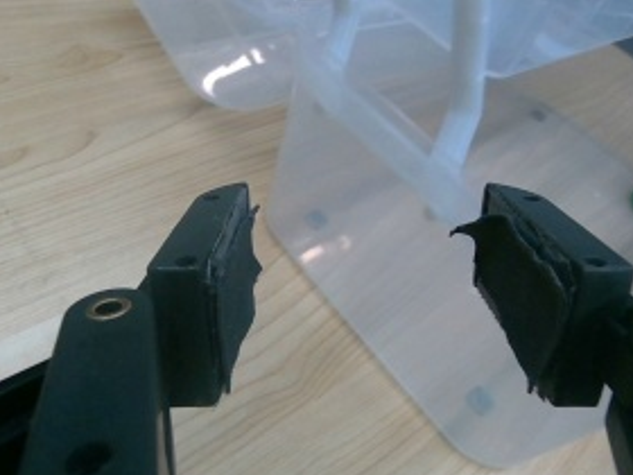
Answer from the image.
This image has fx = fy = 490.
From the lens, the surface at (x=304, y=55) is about 18.2 centimetres away.
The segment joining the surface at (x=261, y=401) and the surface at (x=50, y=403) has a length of 14.8 centimetres.
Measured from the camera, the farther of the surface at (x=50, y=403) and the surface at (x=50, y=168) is the surface at (x=50, y=168).
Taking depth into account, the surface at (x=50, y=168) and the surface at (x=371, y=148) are 16.6 centimetres apart.
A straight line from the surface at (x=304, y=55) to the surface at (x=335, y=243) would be 8.0 centimetres long.
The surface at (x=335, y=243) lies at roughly 21.8 centimetres from the camera.
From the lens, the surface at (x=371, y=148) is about 16.7 centimetres away.
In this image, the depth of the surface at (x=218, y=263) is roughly 8.3 centimetres.
